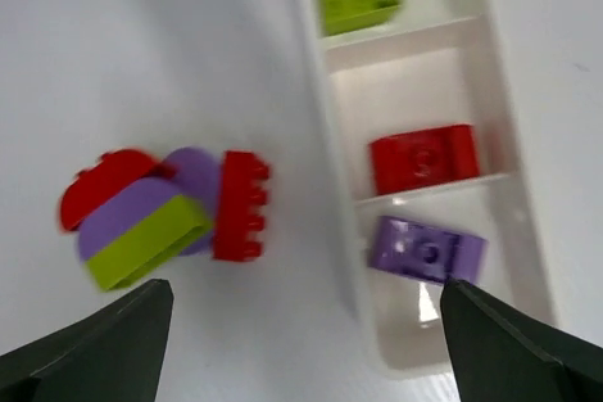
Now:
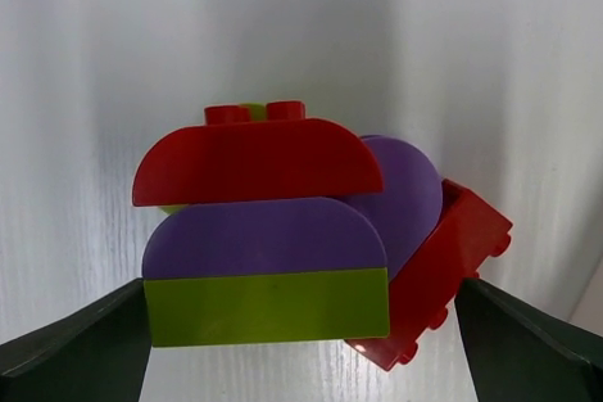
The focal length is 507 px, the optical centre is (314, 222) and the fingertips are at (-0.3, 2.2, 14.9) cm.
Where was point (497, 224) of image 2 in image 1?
[246, 158]
